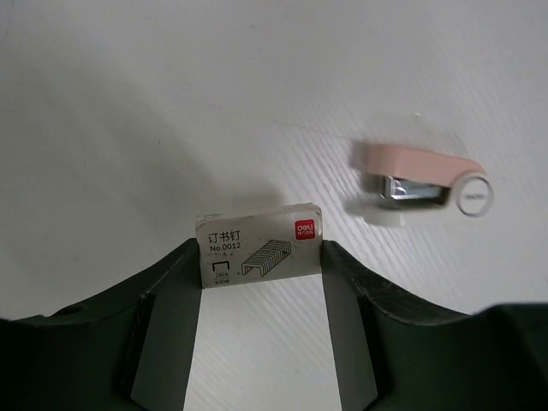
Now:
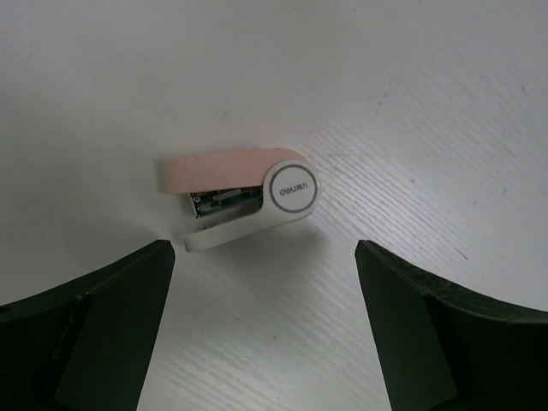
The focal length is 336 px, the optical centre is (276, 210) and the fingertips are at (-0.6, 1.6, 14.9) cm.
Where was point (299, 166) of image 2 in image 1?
[484, 180]
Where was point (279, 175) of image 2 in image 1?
[468, 183]
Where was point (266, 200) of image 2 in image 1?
[452, 200]
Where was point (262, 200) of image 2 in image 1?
[447, 199]
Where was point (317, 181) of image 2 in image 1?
[493, 197]
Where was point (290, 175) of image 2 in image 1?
[475, 186]
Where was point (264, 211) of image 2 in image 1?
[448, 208]
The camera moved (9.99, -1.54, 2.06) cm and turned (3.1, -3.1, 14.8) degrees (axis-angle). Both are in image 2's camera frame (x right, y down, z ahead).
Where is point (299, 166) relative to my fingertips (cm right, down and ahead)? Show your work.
Match in image 1: (484, 180)
Lens distortion: small
With the camera's turn undone = (484, 180) rotated by (-3.1, 3.1, -14.8) degrees = (495, 141)
Shift in x = 495 − 299 = 196 px
Pixels from centre = 495 − 276 = 219 px
Depth = (focal length × move right − pixels from centre × move ahead) / shift = (336 × 9.99 − 219 × 2.06) / 196 = (3356.64 − 451.14) / 196 = 2905.5 / 196 = 14.8 cm
Right of the camera = (x − centre x) × depth / focal length = (299 − 276) × 14.8 / 336 = 1.0 cm
Down from the camera = (y − centre y) × depth / focal length = (166 − 210) × 14.8 / 336 = -1.9 cm
From the fingertips = (right, down, depth) − fingertips = (1.0, -1.9, 14.8) − (-0.6, 1.6, 14.9) = (1.6, -3.5, -0.1) cm
Would the fingertips close on that exact spot? no
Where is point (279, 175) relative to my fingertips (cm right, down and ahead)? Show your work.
Match in image 1: (468, 183)
Lens distortion: small
With the camera's turn undone = (468, 183) rotated by (-3.1, 3.1, -14.8) degrees = (480, 149)
Shift in x = 480 − 279 = 201 px
Pixels from centre = 480 − 276 = 204 px
Depth = (focal length × move right − pixels from centre × move ahead) / shift = (336 × 9.99 − 204 × 2.06) / 201 = (3356.64 − 420.24) / 201 = 2936.4 / 201 = 14.6 cm
Right of the camera = (x − centre x) × depth / focal length = (279 − 276) × 14.6 / 336 = 0.1 cm
Down from the camera = (y − centre y) × depth / focal length = (175 − 210) × 14.6 / 336 = -1.5 cm
From the fingertips = (right, down, depth) − fingertips = (0.1, -1.5, 14.6) − (-0.6, 1.6, 14.9) = (0.7, -3.1, -0.3) cm
Would the fingertips close on that exact spot? no
